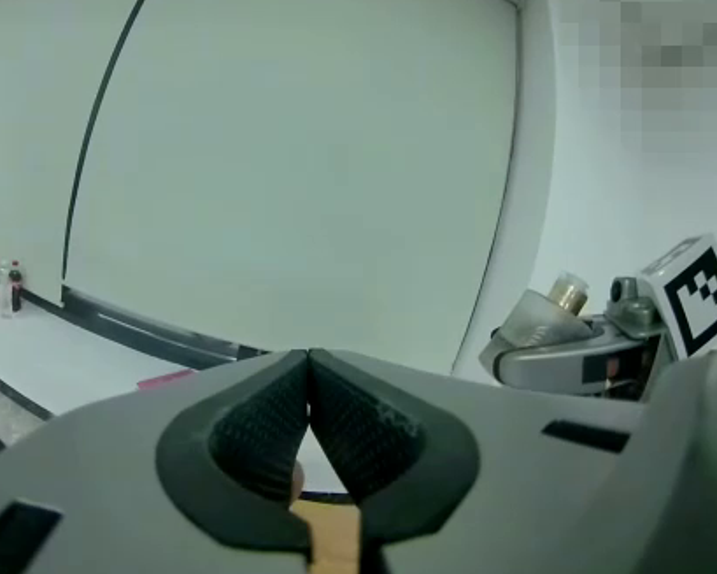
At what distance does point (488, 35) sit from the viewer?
2.926 ft

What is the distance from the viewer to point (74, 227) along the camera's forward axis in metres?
0.64

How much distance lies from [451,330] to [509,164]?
2.575ft

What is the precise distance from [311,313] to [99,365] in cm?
87.8

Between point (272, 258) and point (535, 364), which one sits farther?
point (272, 258)

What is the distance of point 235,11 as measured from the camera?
58.1 cm

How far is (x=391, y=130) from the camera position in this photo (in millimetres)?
885

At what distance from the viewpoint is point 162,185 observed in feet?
2.32

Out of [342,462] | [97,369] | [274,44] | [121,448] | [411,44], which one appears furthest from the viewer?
[411,44]

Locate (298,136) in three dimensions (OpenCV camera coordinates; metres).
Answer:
(-0.193, -0.516, 0.796)

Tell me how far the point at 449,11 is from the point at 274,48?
2.790 feet

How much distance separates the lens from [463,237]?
3.586 ft

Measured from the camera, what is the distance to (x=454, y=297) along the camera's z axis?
1156mm

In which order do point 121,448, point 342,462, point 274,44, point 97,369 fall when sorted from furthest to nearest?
point 97,369 → point 274,44 → point 342,462 → point 121,448

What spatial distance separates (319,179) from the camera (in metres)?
0.86

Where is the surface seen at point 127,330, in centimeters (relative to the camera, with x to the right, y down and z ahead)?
(-100.6, 25.2, 93.1)

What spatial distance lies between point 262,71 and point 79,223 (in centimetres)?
91.6

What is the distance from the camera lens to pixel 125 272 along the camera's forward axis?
0.75m

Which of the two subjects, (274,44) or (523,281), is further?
(523,281)

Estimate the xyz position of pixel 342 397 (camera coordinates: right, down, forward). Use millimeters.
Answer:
(-5, 40, 97)

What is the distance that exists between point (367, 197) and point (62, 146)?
123.9 centimetres

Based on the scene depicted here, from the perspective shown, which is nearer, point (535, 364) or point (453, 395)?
point (453, 395)

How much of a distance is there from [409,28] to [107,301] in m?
1.66
